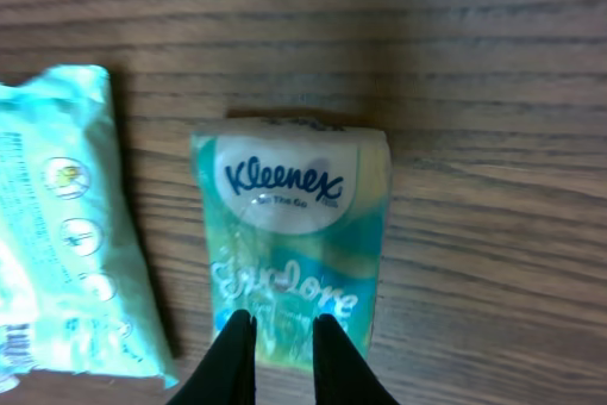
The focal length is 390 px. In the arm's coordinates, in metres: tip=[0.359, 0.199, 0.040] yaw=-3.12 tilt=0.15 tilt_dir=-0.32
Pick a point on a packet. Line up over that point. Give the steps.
Packet: at (27, 232)
Going straight down, the gripper lands at: (301, 298)
Error right in the image: about -0.089 m
Error up in the image: about 0.010 m
Image right, in the arm's axes = (cos(yaw), sin(yaw)) = (cos(-3.12), sin(-3.12)) = (-1.000, -0.022)
Image up, in the arm's axes = (-sin(yaw), cos(yaw)) = (0.022, -1.000)
Move = error right * image right + error up * image up = -0.089 * (-1.000, -0.022) + 0.010 * (0.022, -1.000) = (0.089, -0.008) m
Goal = tip + move = (0.359, 0.199) + (0.089, -0.008) = (0.448, 0.191) m
Distance to move = sqrt(0.089^2 + (-0.008)^2) = 0.089 m
Already lined up (within 0.02 m)? 0.089 >= 0.02, so no
